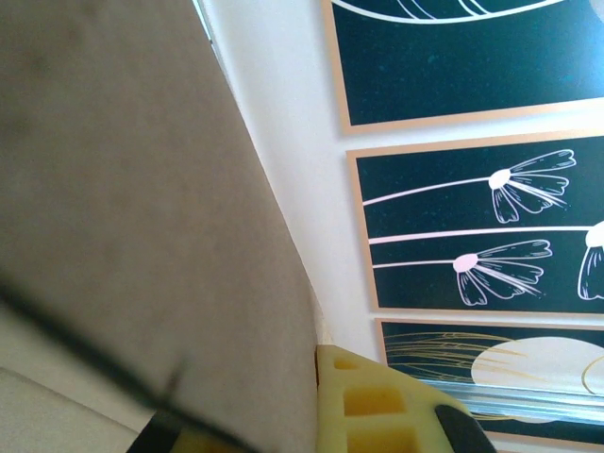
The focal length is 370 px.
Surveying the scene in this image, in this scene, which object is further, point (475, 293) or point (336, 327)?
point (336, 327)

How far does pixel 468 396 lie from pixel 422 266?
0.390m

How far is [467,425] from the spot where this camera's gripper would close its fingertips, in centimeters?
4.3

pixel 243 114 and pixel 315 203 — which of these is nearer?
pixel 243 114

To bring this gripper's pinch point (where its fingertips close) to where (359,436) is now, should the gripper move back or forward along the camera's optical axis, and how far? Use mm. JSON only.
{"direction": "back", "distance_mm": 34}

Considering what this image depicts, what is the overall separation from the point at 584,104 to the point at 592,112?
1.4 cm

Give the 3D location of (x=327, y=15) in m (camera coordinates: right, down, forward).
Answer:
(0.026, -0.204, 0.355)

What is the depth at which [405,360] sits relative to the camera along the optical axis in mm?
756

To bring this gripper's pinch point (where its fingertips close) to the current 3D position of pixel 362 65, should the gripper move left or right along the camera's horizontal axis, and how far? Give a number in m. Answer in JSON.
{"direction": "right", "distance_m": 0.063}

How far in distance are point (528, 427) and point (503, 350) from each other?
0.638 ft

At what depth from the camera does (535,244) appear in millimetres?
493

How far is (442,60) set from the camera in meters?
0.364

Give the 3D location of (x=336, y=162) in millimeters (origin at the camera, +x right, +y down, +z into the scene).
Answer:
(45, -82, 466)

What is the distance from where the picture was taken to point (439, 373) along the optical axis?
2.509ft

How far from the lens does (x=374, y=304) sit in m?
0.650

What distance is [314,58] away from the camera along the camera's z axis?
0.384 metres

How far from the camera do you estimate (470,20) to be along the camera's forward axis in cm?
33.6

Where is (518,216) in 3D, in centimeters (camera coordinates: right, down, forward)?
(27.6, -1.5, 46.8)

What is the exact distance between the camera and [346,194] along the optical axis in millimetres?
498

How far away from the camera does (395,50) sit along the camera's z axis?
1.201 feet

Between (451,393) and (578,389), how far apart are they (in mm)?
228

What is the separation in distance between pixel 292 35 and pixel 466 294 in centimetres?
45.7

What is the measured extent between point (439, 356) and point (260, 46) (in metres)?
0.635

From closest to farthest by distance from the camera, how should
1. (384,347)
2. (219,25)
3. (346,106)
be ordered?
(219,25)
(346,106)
(384,347)

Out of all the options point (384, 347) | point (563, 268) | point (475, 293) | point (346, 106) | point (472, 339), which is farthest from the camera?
point (384, 347)

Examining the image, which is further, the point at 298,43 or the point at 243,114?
the point at 243,114

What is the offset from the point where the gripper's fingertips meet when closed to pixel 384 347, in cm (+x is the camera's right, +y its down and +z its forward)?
(16.6, 20.3, 64.7)
